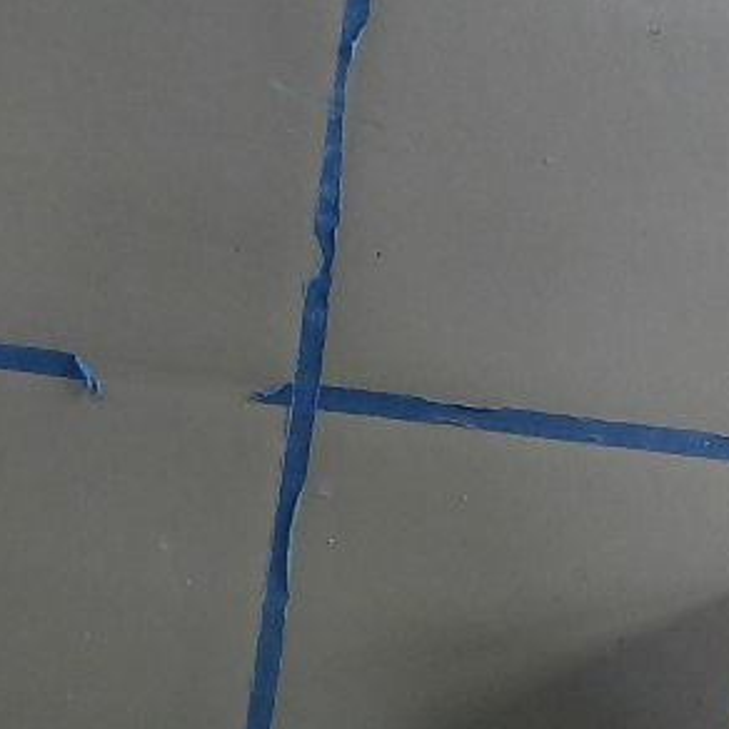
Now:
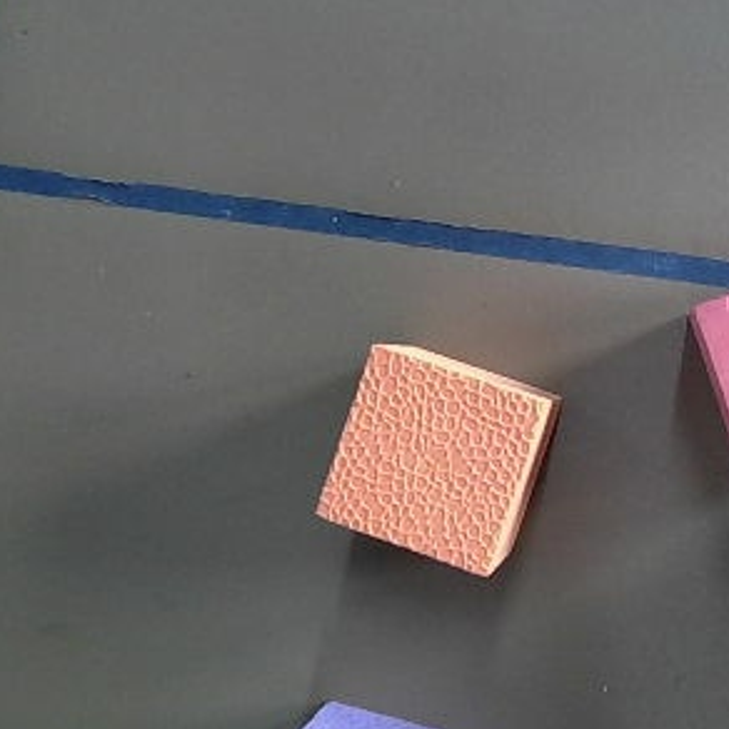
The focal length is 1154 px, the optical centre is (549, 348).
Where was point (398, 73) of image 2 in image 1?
out of view
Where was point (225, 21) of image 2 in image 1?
[590, 245]
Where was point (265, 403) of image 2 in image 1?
[639, 627]
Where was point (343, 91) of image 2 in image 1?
[711, 316]
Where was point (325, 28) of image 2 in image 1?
[692, 253]
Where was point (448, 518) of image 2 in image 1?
out of view
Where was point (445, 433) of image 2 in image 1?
out of view
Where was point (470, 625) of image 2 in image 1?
out of view
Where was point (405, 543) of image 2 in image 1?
out of view
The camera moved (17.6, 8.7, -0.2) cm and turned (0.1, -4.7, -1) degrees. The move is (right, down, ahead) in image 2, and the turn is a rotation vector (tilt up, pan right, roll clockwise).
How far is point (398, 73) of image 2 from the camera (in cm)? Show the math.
In image 1: out of view, so can't triangulate
Depth by eye ≈ 43.5 cm
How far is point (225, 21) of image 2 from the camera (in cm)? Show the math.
In image 1: (590, 245)
Lens distortion: small
With the camera's turn undone = (590, 245) rotated by (-0.1, 4.7, 1) degrees = (687, 248)
Disparity in x = 687 − 225 = 462 px
Pixels from centre = 687 − 549 = 138 px
Depth = (focal length × move right − pixels from centre × move ahead) ÷ disparity = (1154 × 17.6 − 138 × (-0.2)) ÷ 462 = (20310.4 − (-27.6)) ÷ 462 = 20338 ÷ 462 = 44.0 cm
